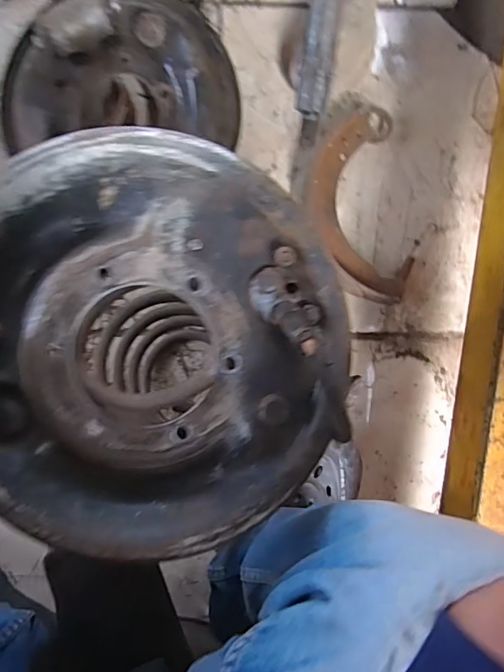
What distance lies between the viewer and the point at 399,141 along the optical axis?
26.46 inches

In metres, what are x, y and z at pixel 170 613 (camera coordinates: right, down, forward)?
(-0.079, 0.269, 0.471)

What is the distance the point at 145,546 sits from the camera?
1.072 feet

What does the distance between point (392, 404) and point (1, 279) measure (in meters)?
0.489

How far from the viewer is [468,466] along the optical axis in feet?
1.667

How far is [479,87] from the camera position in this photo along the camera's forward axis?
69.1 cm

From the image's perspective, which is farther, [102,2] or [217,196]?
[102,2]

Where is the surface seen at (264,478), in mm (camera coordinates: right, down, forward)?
(8, 99, 347)

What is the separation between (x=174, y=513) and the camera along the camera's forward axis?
1.129 ft

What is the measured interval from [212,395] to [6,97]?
0.490m

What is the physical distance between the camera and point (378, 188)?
67.4 cm

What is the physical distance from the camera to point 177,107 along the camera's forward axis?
611 millimetres

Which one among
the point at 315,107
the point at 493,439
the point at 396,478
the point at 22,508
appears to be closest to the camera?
the point at 22,508

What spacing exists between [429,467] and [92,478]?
0.463 m

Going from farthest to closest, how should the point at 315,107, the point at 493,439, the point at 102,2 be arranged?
1. the point at 102,2
2. the point at 493,439
3. the point at 315,107

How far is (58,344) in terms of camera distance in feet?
1.052

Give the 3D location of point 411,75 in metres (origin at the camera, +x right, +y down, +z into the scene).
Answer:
(0.194, -0.316, 0.682)

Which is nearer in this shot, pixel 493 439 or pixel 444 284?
pixel 493 439

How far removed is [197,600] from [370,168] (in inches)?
22.52

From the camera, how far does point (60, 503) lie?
324 millimetres

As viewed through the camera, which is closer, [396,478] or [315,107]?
[315,107]

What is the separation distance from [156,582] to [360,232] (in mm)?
470

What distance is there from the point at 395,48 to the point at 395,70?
2.5 centimetres
